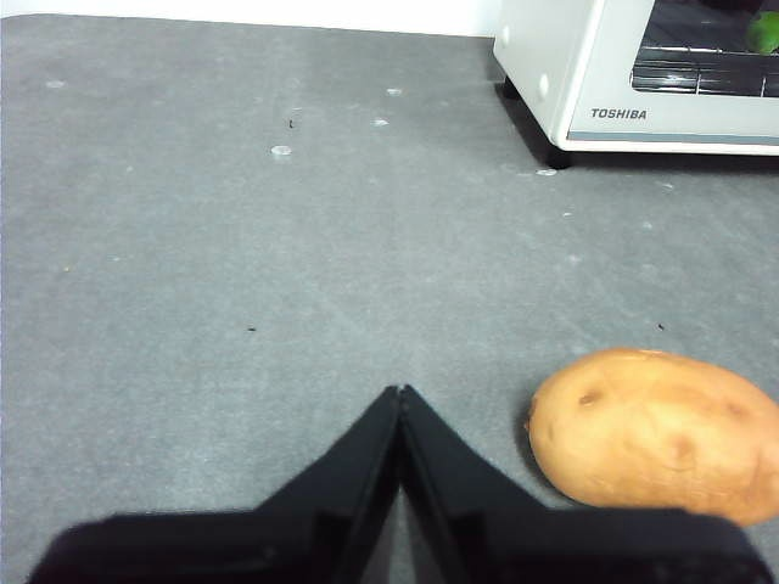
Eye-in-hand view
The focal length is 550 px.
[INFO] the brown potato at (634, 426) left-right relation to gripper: right
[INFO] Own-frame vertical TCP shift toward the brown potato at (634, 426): down
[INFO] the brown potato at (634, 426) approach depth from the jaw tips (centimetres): 5
